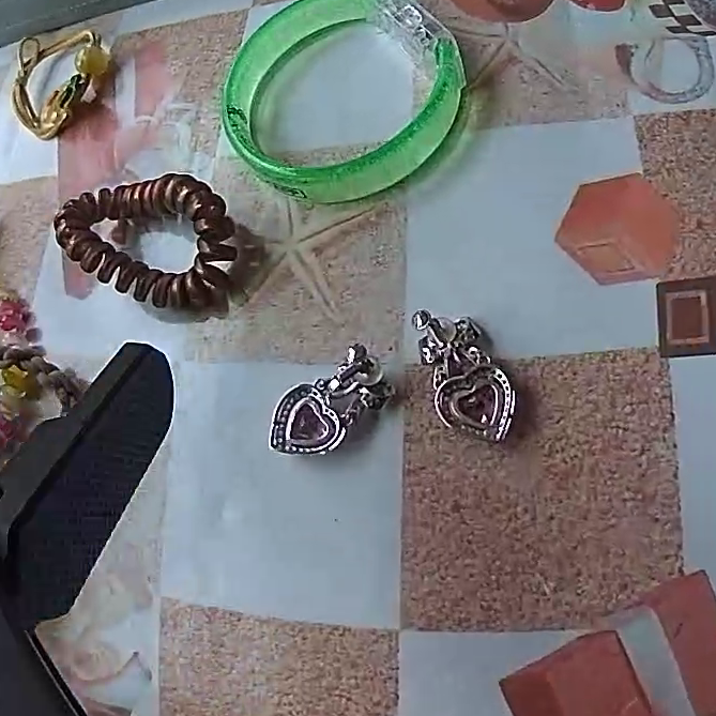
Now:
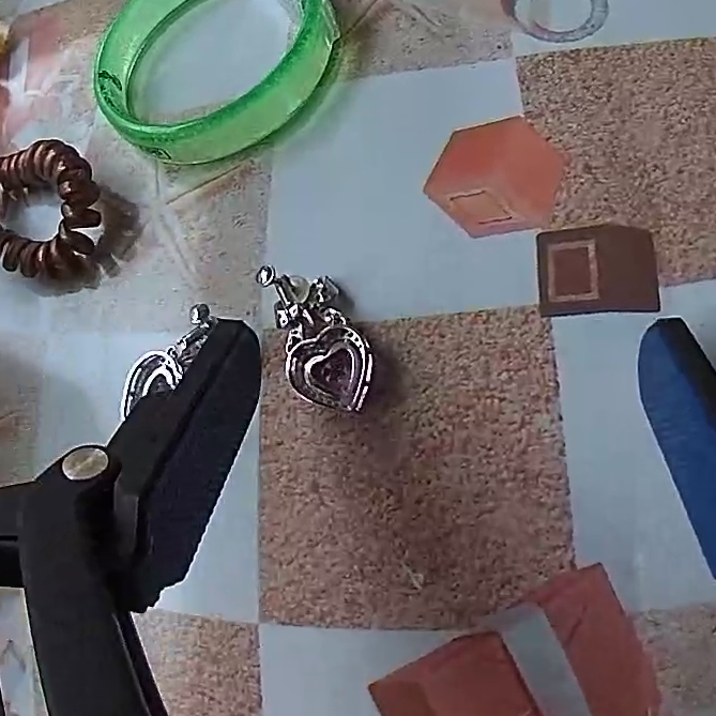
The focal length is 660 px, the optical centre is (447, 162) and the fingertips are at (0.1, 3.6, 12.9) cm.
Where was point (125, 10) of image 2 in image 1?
[244, 43]
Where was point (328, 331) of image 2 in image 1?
[475, 369]
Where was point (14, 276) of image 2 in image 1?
[143, 305]
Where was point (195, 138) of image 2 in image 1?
[334, 181]
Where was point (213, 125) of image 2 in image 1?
[353, 170]
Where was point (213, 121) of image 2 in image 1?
[353, 166]
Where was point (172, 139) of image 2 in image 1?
[310, 181]
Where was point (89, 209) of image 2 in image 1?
[223, 244]
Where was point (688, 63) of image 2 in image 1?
out of view
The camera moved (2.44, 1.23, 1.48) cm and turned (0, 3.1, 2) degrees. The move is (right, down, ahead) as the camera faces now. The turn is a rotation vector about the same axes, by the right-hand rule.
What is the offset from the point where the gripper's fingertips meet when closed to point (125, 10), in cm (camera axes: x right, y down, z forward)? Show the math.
In image 1: (244, 43)
Lens distortion: too large to triangulate
Depth by eye ≈ 18.3 cm
Right of the camera ≈ -9.9 cm
Down from the camera ≈ -4.7 cm
Offset = (right, down, depth) - fingertips = (-9.9, -4.7, 18.3) - (0.1, 3.6, 12.9) = (-10.0, -8.3, 5.4) cm
Would the fingertips close on that exact spot? no
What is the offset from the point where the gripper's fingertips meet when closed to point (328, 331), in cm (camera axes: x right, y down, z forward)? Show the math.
In image 1: (475, 369)
Lens distortion: small
Without the rotation = (475, 369) rotated by (0, -3.1, -2) degrees = (446, 368)
Shift in x = 446 - 328 = 118 px
Pixels from centre = 446 - 447 = -1 px
Depth = (focal length * move right - pixels from centre * move ahead) / shift = (660 * 2.44 - (-1) * 1.48) / 118 = (1610.4 - (-1.48)) / 118 = 1611.88 / 118 = 13.7 cm
Right of the camera = (x - centre x) * depth / focal length = (328 - 447) * 13.7 / 660 = -2.5 cm
Down from the camera = (y - centre y) * depth / focal length = (331 - 162) * 13.7 / 660 = 3.5 cm
Offset = (right, down, depth) - fingertips = (-2.5, 3.5, 13.7) - (0.1, 3.6, 12.9) = (-2.6, -0.1, 0.8) cm
Would the fingertips close on that exact spot? maybe
